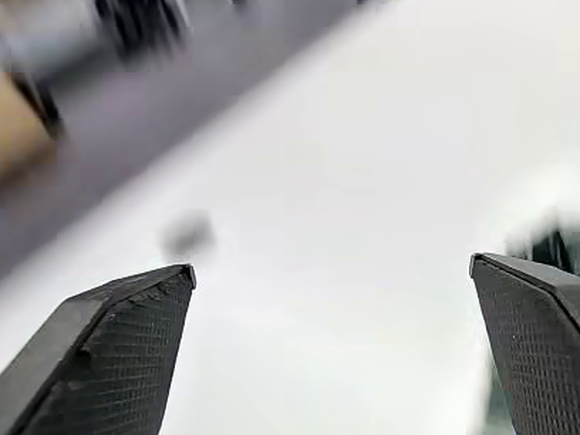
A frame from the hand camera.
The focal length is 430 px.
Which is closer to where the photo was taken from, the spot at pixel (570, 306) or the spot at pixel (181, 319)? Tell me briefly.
The spot at pixel (570, 306) is closer to the camera.
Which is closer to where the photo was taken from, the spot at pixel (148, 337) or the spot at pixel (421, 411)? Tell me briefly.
The spot at pixel (148, 337) is closer to the camera.
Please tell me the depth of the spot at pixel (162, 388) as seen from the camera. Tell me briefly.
82 mm, roughly.
